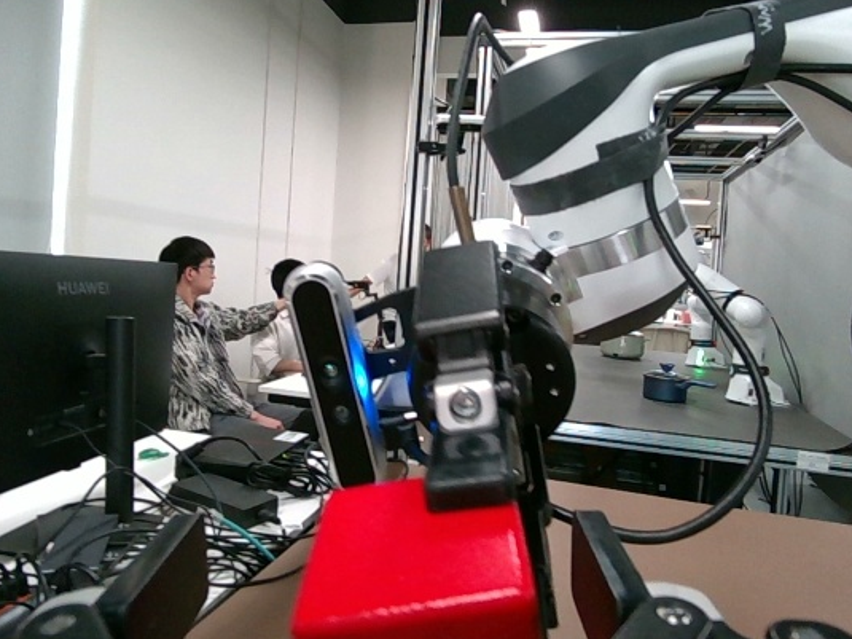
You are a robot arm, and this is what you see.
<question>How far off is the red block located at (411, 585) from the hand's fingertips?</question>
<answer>About 44 millimeters straight-line.</answer>
